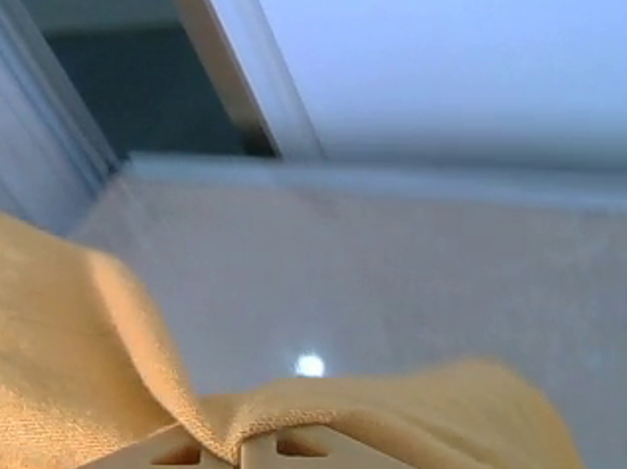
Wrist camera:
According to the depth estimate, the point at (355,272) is 76.3 cm from the camera.
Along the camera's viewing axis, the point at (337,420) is 9.0 cm out.
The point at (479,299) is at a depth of 69.3 cm.
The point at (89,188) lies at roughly 105.4 cm from the camera.
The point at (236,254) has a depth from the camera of 83.7 cm.
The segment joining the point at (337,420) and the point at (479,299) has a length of 62.0 cm.
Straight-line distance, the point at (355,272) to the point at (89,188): 46.4 cm.
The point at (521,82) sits 76.8 cm from the camera.
